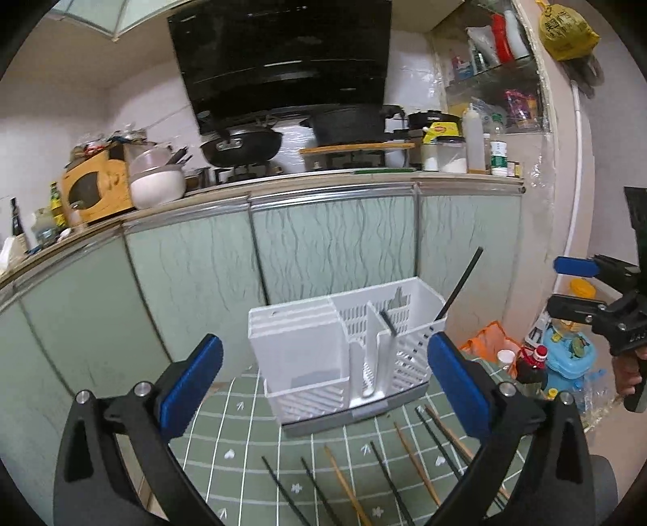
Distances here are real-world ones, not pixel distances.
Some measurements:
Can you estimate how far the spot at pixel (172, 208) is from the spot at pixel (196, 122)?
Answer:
approximately 721 mm
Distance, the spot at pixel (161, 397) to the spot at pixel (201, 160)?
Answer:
approximately 1280 mm
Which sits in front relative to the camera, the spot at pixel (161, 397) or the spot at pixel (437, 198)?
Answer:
the spot at pixel (161, 397)
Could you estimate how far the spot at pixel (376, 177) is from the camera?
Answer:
approximately 611 mm
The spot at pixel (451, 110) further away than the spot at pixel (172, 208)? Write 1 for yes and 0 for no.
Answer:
1
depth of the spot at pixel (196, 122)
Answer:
approximately 984 mm
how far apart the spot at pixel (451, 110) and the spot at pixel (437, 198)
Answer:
approximately 789 mm
